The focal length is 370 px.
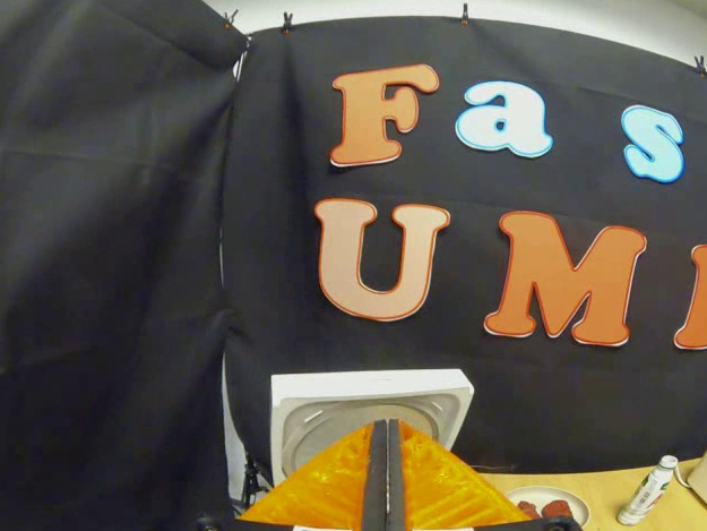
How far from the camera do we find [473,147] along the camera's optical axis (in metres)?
0.77

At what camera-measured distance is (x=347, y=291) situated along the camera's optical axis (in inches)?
34.22

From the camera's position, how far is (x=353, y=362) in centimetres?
87.0

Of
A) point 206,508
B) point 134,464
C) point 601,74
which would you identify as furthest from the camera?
point 206,508

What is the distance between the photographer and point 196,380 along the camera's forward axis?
2.760 ft

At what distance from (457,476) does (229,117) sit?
1106 mm

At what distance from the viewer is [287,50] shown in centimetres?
91.1

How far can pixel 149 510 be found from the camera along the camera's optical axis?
581mm

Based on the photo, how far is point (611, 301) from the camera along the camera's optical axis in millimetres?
668

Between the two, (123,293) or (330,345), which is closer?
(123,293)

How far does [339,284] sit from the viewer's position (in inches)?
34.46

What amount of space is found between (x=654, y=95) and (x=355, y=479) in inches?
44.77

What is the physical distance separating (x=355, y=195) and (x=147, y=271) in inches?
20.70

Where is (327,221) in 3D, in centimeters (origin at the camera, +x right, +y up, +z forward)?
(-6.5, 12.3, 87.9)

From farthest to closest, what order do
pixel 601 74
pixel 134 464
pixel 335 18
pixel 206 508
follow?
pixel 335 18 → pixel 206 508 → pixel 601 74 → pixel 134 464

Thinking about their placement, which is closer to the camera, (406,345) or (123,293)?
(123,293)

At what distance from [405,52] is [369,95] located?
0.611ft

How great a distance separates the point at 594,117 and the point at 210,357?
1219 millimetres

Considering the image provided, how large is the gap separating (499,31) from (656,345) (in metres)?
1.03

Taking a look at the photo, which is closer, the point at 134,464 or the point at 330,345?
the point at 134,464

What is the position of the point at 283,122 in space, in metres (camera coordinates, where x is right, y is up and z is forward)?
(-0.202, 0.449, 0.927)

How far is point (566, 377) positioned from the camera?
69.9cm

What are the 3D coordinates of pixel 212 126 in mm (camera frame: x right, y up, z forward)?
(-402, 439, 891)
